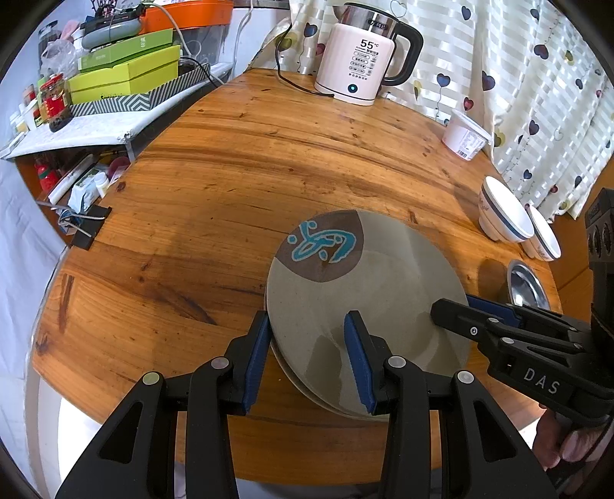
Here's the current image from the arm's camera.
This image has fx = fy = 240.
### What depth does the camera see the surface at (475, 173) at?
It's 40.0 cm away.

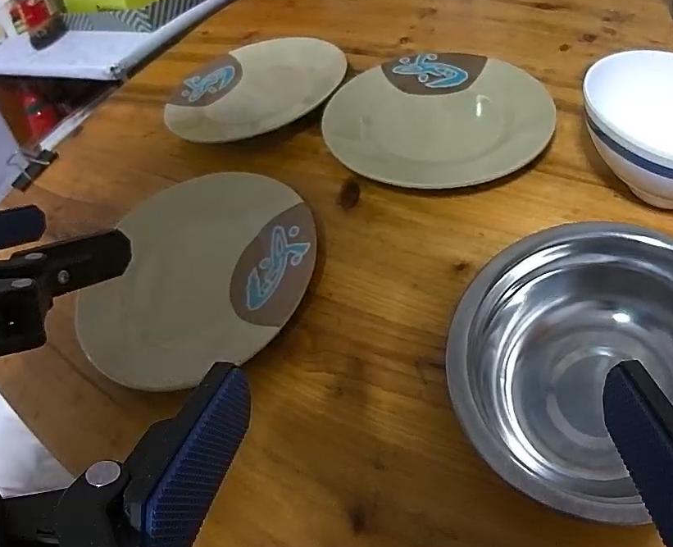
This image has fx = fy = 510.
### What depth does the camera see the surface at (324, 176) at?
It's 31.4 cm away.

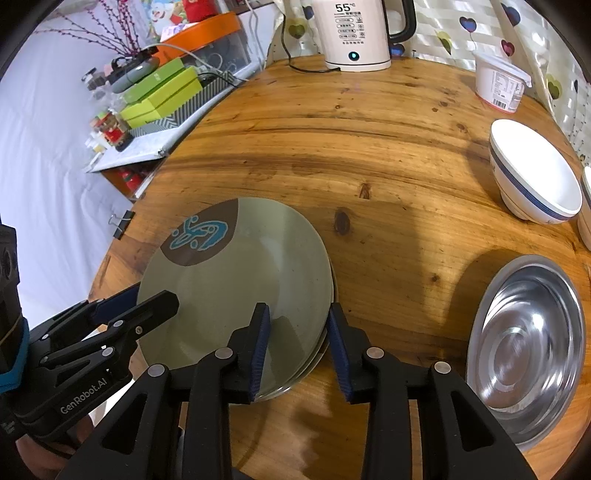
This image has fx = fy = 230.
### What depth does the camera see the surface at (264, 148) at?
It's 25.9 cm away.

